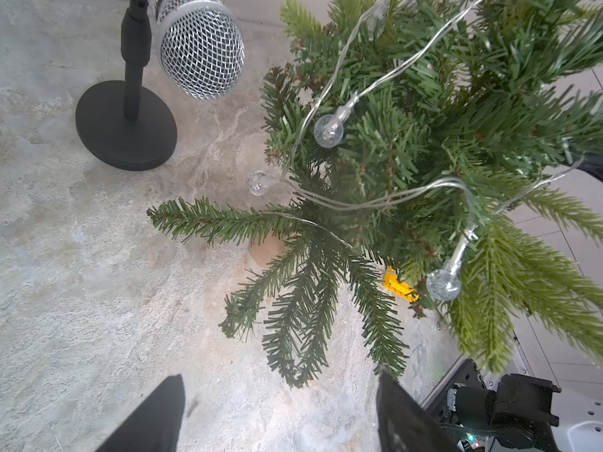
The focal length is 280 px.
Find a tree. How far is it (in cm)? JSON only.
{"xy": [472, 117], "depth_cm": 15.7}
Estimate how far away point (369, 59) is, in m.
0.16
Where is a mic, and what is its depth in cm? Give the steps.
Location: (197, 32)
Opposite edges: (155, 37), (234, 17)
Size in the image = sqrt((234 - 155)^2 + (37 - 17)^2) = 81 px
True size ≈ 4.5 cm
Depth = focal length * true size / size in the image = 280 * 4.5 / 81 = 15.6 cm
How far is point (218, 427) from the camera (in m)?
0.31
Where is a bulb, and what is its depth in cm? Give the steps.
Location: (442, 283)
Opposite edges: (443, 269), (443, 301)
Size in the image = 301 - 269 = 32 px
True size ≈ 1.9 cm
Depth = focal length * true size / size in the image = 280 * 1.9 / 32 = 16.6 cm
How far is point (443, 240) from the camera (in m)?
0.16
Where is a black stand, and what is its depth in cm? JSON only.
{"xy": [126, 132], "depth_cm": 33.8}
